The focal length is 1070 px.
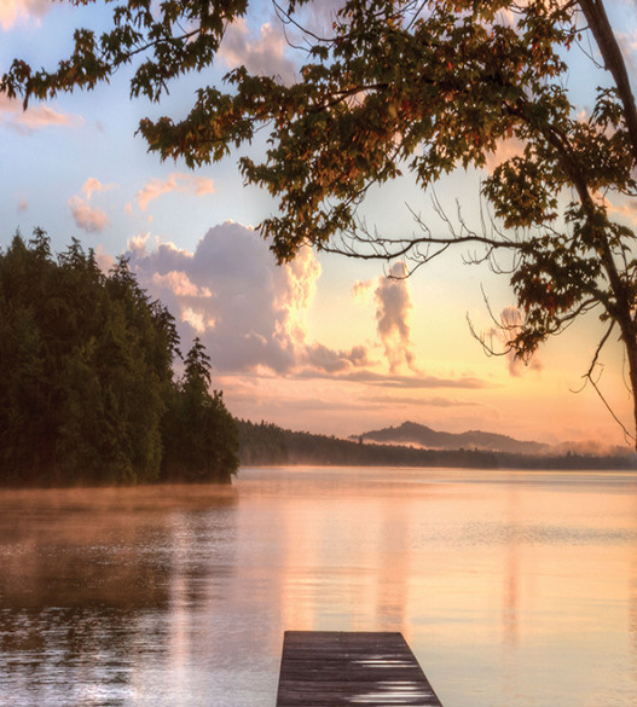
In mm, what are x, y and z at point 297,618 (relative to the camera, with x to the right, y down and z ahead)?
(-466, 6311, 25587)

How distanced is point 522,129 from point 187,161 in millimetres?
2402

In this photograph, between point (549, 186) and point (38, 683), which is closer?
point (549, 186)

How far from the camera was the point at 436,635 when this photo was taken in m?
23.7

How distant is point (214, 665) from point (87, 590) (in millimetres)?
10840

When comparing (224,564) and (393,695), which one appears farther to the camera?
(224,564)

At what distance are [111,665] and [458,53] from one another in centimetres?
1490

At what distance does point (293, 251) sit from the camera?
25.2 ft

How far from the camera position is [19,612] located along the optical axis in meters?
25.0

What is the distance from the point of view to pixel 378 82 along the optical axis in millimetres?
6595

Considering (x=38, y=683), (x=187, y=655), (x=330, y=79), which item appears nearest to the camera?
(x=330, y=79)

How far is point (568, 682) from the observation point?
18.9 meters

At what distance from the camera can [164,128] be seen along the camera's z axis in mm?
7293

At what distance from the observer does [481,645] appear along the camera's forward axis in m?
22.4

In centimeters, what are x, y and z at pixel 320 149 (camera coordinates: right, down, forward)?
(2, -133, 699)

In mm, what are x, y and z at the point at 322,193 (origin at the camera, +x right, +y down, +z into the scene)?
(31, -1096, 7355)

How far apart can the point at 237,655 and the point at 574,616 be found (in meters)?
10.0

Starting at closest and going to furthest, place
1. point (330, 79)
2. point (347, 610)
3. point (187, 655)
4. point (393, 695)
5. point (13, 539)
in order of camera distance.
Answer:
1. point (330, 79)
2. point (393, 695)
3. point (187, 655)
4. point (347, 610)
5. point (13, 539)

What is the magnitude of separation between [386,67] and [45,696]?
12954 mm

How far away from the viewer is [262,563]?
38871mm

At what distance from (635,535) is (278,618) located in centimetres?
3508

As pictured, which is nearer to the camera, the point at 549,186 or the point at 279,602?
the point at 549,186

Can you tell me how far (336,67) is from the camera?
690cm
